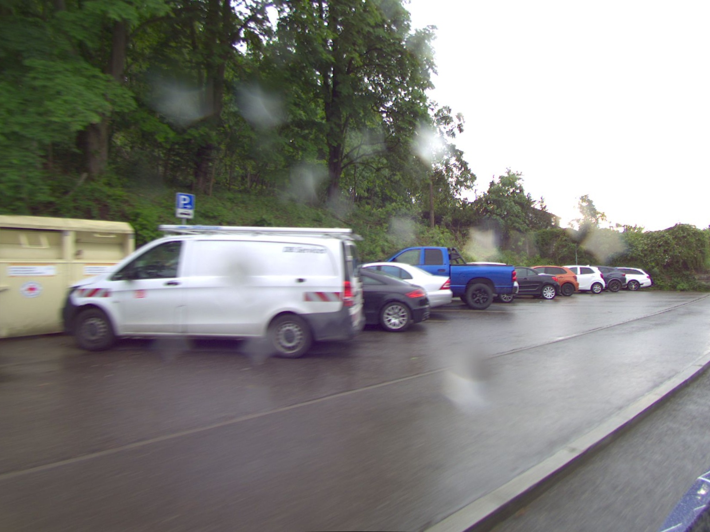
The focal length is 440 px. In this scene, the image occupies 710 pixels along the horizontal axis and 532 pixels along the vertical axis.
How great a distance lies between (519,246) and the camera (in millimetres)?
37868

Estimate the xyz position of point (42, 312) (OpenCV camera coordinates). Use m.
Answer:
(-5.75, 0.83, 8.20)

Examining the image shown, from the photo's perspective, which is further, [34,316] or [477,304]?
[477,304]

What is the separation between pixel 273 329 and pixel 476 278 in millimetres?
9170

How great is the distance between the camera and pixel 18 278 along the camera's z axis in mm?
7939

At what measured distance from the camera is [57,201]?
1160cm

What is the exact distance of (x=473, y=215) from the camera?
131ft

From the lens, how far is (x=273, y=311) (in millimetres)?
6696

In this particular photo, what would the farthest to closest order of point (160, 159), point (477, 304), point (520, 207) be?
1. point (520, 207)
2. point (160, 159)
3. point (477, 304)

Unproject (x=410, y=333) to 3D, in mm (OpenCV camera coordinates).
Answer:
(1162, 1342, 9157)

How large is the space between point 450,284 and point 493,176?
29995mm

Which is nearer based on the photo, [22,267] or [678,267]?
[22,267]

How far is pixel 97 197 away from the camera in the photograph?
13622 millimetres

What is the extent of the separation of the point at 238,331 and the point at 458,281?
8.83 m

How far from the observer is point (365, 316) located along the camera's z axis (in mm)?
8284

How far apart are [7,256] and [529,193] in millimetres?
39070

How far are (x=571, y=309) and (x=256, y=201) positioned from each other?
46.9ft

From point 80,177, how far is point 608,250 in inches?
1327

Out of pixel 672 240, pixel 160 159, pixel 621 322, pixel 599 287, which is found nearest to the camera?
pixel 621 322

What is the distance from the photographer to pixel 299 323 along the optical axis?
6.72m

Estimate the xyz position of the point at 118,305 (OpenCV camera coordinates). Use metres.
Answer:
(-3.73, 0.59, 7.00)

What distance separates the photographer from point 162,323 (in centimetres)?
691

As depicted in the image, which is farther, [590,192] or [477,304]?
[590,192]
